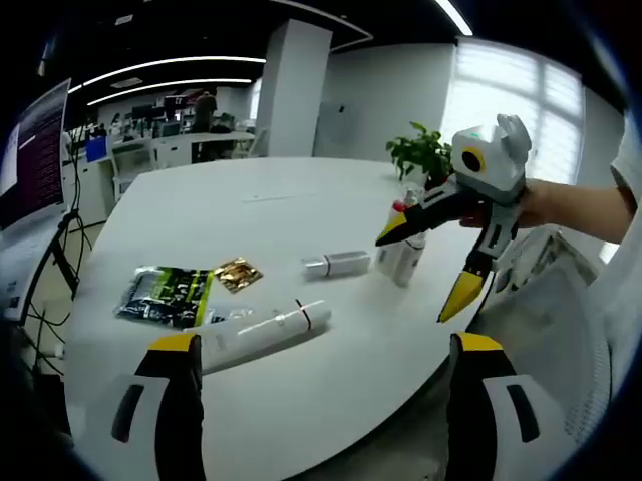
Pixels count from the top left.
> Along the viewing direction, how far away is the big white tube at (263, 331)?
0.224 meters
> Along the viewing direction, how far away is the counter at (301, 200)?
0.631 meters
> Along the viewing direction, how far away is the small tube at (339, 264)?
0.353 meters
